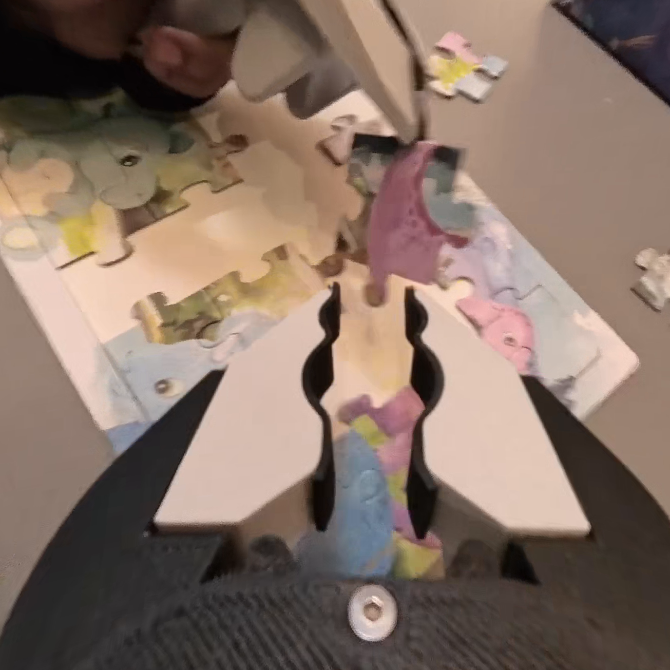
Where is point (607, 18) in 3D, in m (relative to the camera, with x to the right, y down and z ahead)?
(0.192, -0.221, 0.265)

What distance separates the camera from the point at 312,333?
0.351 ft

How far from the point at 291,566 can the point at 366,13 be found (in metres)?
0.146

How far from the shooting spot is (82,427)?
0.573 ft

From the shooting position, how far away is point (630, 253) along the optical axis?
0.709ft

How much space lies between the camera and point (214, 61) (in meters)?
0.181

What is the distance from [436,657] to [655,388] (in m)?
0.206

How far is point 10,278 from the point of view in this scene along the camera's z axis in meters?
0.195

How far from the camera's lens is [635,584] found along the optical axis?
5.3cm

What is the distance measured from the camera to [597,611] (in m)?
0.051

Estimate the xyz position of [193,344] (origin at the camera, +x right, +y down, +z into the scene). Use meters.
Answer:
(-0.059, 0.003, 0.188)

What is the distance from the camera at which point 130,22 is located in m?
0.191

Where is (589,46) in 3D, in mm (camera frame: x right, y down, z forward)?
(185, -207, 275)

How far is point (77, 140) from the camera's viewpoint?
0.221 metres
